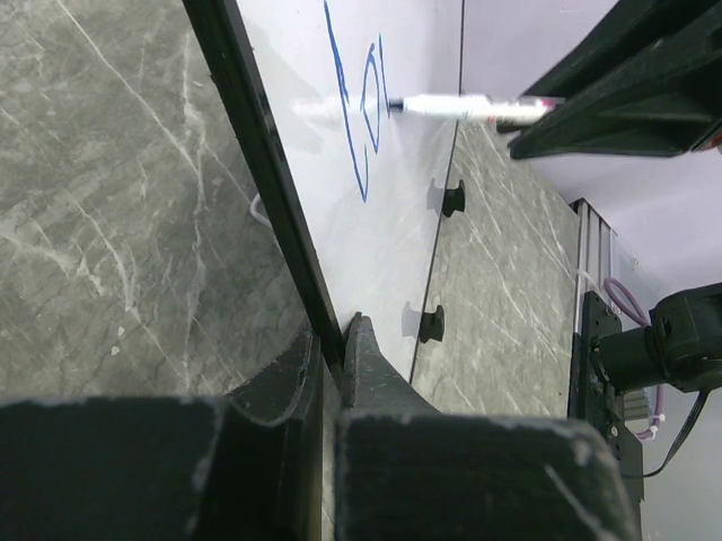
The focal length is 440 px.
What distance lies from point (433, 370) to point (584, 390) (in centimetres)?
21.1

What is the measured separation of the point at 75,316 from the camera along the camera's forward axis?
219mm

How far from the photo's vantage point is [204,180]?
0.29 m

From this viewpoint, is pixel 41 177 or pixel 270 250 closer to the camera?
pixel 41 177

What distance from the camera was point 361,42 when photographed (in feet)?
0.41

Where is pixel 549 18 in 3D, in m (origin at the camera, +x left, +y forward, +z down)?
(-0.235, 0.537, -0.314)

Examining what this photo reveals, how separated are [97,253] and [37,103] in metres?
0.10

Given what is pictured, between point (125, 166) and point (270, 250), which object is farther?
point (270, 250)

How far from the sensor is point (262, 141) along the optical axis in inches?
3.10

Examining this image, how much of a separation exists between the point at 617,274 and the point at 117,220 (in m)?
0.66

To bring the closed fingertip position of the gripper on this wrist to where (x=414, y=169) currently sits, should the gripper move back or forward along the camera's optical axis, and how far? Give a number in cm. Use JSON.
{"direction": "forward", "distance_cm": 8.0}

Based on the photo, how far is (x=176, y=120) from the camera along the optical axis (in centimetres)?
30.0

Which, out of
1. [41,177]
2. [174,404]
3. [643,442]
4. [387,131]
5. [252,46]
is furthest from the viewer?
[643,442]

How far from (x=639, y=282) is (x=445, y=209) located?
44.4 centimetres

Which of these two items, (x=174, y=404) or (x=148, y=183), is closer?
(x=174, y=404)

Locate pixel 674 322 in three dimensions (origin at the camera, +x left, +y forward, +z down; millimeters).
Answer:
(-304, 421, 48)

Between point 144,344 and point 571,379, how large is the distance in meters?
0.42

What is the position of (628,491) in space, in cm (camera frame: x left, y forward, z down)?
(-26.9, 43.6, 21.9)

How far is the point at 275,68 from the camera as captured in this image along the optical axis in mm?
79

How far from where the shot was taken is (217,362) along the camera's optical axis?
0.829 feet

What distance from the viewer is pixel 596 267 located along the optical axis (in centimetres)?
61.5

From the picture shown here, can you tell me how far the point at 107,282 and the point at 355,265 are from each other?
0.17 meters

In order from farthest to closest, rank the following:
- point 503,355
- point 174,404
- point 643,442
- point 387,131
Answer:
point 643,442, point 503,355, point 387,131, point 174,404

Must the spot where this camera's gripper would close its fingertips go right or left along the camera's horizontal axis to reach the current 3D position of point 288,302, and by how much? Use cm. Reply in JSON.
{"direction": "left", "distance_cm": 4.2}

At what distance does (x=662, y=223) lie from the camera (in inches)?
26.26

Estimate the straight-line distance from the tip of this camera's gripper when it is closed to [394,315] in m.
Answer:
0.06

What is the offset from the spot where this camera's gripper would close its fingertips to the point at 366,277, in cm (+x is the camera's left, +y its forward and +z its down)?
(-0.8, 0.2, -1.6)
